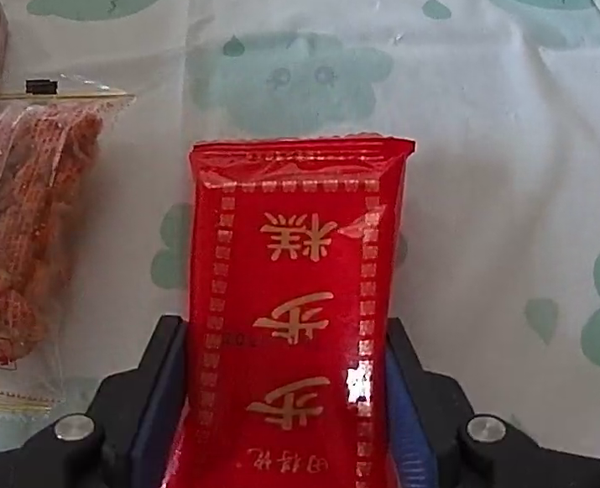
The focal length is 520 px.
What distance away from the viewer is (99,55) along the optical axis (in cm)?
16.6

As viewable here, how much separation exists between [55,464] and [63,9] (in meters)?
0.177

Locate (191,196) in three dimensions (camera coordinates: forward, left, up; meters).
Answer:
(0.146, 0.031, 0.014)

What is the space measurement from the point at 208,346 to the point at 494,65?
0.136m

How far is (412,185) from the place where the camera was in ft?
0.488

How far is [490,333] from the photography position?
0.132m

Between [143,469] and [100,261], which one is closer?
[143,469]

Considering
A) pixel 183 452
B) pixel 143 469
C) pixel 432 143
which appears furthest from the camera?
pixel 432 143

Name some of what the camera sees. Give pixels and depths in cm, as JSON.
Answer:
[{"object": "red snack packet", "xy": [294, 319], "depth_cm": 11.4}, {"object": "cloud-print tablecloth", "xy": [454, 17], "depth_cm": 17.6}]

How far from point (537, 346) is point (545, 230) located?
0.117 ft

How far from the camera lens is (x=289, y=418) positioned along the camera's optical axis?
11.1cm

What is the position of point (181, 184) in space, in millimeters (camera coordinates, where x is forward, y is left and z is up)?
(147, 35, 17)

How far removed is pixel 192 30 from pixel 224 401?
0.420 ft

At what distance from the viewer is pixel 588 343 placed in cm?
13.1

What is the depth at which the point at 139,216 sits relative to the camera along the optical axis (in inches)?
5.64

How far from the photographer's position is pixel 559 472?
2.89 inches

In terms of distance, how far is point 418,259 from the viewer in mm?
140

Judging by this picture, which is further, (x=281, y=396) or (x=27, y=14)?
(x=27, y=14)
